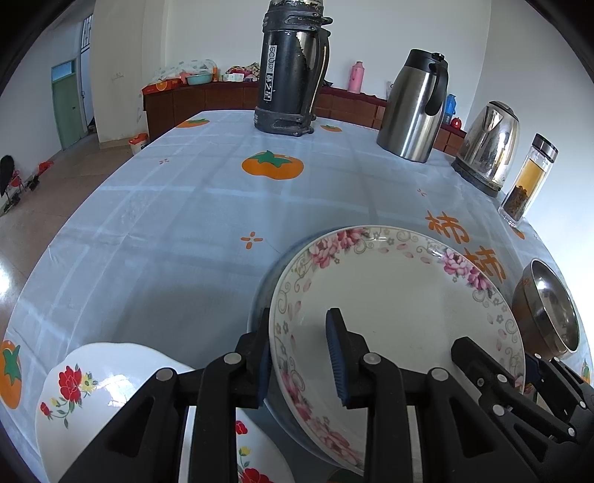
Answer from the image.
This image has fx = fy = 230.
Operator: What's the depth to the steel jug located at column 415, row 108, in meters?
Robot: 0.343
Operator: Depth-wise, the tablecloth located at column 185, row 208 or the dark thermos located at column 293, row 71: which comes first?
Robot: tablecloth
Operator: distance camera the point at column 330, row 134
Use meters.
Robot: 0.447
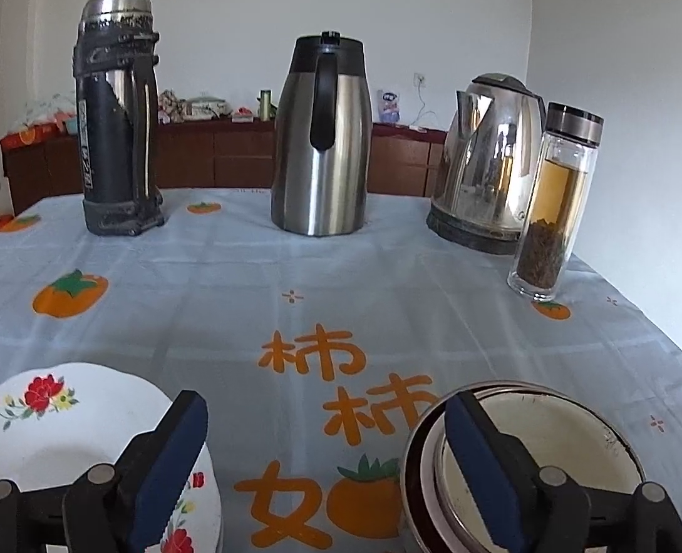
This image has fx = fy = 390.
Operator: What's the depth to the point at column 433, row 72, in meters?
Robot: 2.243
Operator: Depth-wise, the point at column 182, row 341 or the point at column 451, row 45: which comes first?
Robot: point at column 182, row 341
Operator: distance camera the point at column 147, row 318
Use meters.
Robot: 0.303
